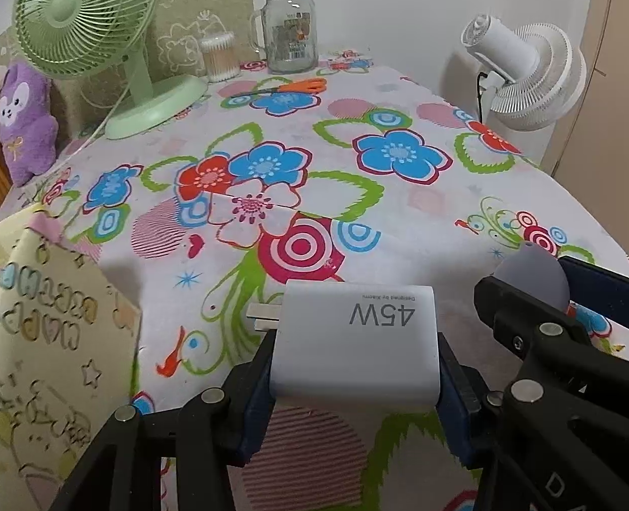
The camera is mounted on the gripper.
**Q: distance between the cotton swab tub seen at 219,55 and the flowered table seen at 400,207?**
0.396 m

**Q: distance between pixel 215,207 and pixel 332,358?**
0.163 m

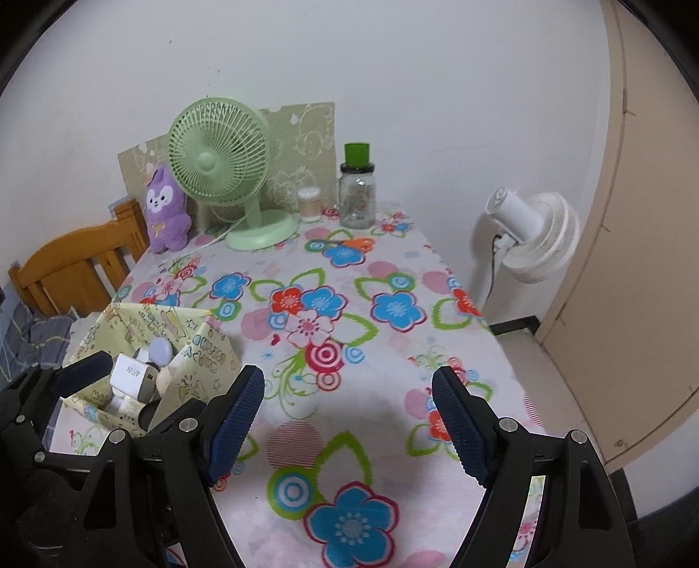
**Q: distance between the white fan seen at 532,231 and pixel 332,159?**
0.559 m

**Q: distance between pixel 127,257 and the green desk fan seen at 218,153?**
0.563 m

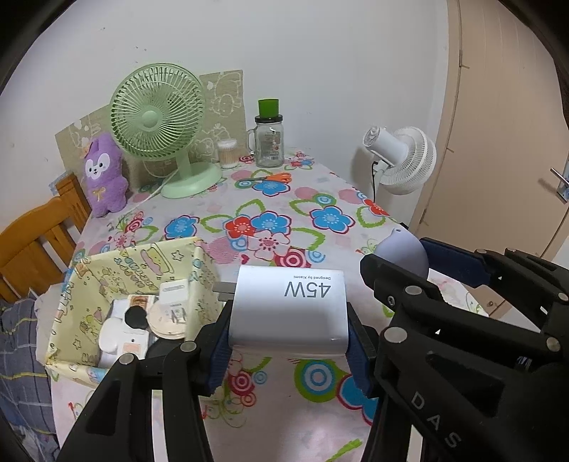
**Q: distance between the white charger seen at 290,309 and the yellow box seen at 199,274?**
0.124 m

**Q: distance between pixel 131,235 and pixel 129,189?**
0.260 m

